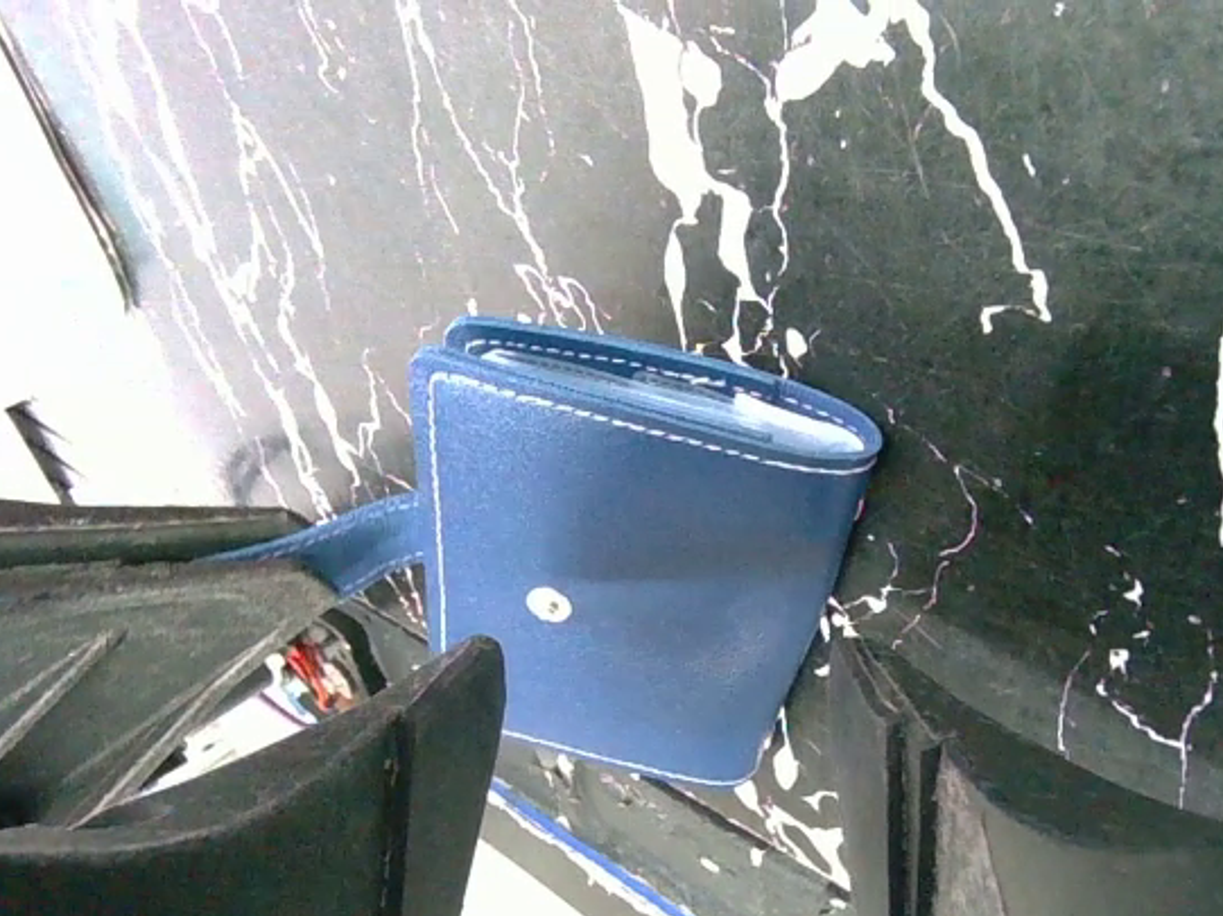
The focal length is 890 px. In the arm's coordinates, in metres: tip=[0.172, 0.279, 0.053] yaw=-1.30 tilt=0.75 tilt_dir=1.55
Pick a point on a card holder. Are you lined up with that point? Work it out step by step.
Card holder: at (629, 510)
Where the gripper would land if lowered straight down: (742, 590)
Offset right in the picture: about -0.016 m
Offset up in the picture: about 0.016 m
Picture right, in the arm's axes = (cos(yaw), sin(yaw)) = (cos(-1.30), sin(-1.30)) = (0.267, -0.964)
Picture up, in the arm's axes = (-sin(yaw), cos(yaw)) = (0.964, 0.267)
Move = offset right * picture right + offset up * picture up = -0.016 * (0.267, -0.964) + 0.016 * (0.964, 0.267) = (0.011, 0.020) m
Target = tip + move = (0.172, 0.279) + (0.011, 0.020) = (0.183, 0.299) m
Length of the move = sqrt(0.011^2 + 0.020^2) = 0.023 m
Lined up (within 0.02 m)? 0.023 >= 0.02, so no
